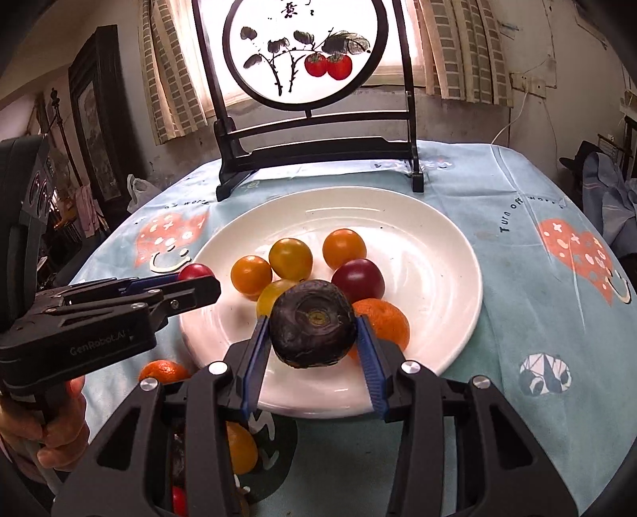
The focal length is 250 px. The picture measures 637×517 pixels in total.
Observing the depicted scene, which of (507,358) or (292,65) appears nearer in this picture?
(507,358)

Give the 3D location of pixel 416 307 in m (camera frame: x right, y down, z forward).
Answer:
(0.078, 0.037, 0.177)

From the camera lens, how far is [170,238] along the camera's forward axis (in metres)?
0.337

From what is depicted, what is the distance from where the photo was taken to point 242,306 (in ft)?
0.677

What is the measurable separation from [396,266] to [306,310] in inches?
5.02

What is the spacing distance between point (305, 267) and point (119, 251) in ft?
1.198

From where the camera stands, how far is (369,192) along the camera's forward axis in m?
0.278

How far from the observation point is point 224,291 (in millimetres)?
221

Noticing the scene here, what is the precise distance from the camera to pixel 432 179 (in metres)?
0.340

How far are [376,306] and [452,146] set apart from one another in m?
0.501

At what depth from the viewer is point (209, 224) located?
33.1 cm

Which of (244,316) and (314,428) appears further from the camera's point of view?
(244,316)

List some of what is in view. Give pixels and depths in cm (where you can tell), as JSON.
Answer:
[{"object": "dark purple wrinkled fruit", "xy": [313, 323], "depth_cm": 11.1}, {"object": "white plate", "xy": [438, 247], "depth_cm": 20.8}, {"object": "mandarin", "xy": [384, 318], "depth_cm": 13.6}, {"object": "round painted screen", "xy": [319, 139]}]

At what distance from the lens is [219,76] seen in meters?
0.859

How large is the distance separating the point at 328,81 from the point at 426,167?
0.226 metres

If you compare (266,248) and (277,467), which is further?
(266,248)

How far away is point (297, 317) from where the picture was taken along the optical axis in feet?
0.370

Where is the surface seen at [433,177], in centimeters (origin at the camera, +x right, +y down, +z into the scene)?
(19.0, -13.3, 34.5)
